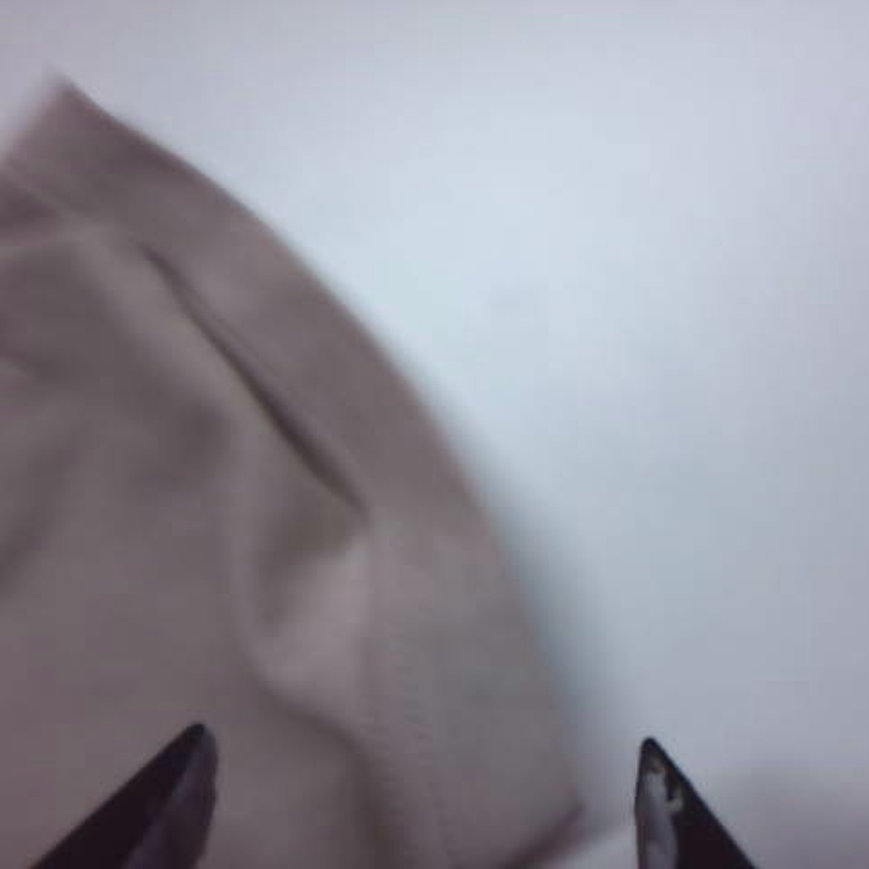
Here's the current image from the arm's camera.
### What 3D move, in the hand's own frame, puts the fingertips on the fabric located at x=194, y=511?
0.056 metres left, then 0.022 metres down, then 0.074 metres forward.

